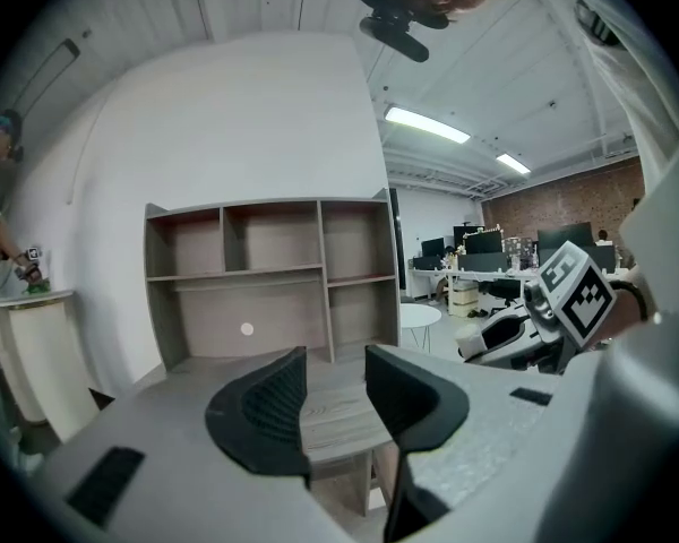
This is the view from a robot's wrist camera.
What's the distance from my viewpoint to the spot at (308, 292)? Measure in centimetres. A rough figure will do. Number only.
65
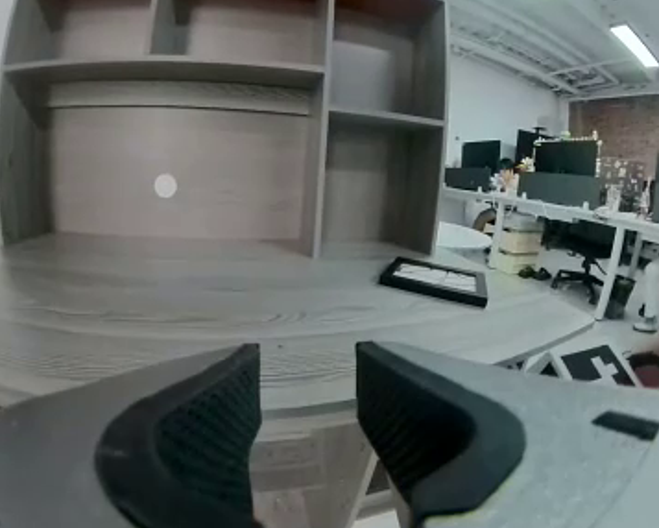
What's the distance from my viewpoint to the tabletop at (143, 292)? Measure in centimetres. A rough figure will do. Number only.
31
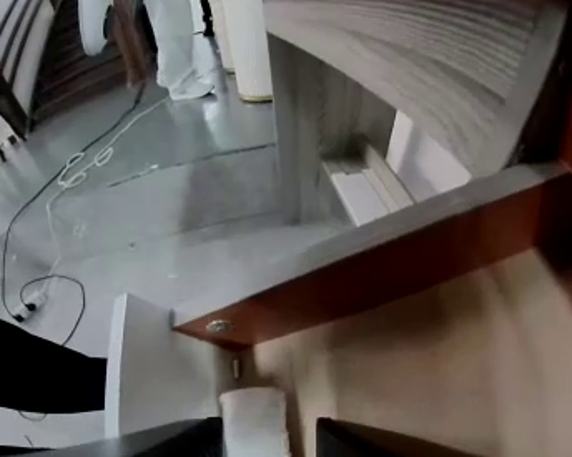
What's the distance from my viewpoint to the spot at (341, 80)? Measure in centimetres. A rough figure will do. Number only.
62
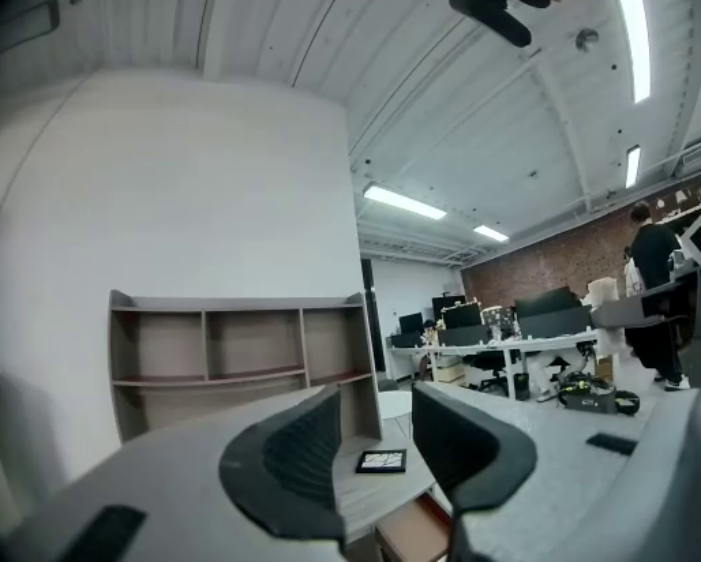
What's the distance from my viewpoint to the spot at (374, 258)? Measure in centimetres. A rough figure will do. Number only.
461
